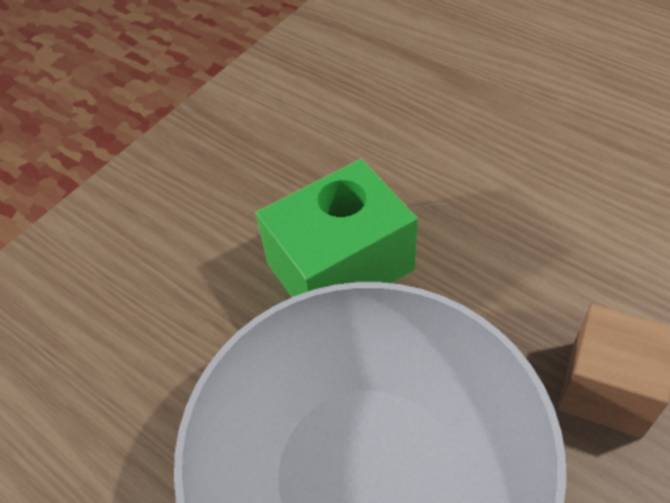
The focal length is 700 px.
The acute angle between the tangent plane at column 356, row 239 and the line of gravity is 90°.
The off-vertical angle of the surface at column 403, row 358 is 55°.
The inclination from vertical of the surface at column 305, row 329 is 38°.
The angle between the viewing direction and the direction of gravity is 37°.
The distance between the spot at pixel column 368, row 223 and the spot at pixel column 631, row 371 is 0.15m.
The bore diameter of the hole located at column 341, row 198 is 0.03m.
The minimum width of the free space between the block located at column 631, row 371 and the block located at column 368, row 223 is 0.10m.
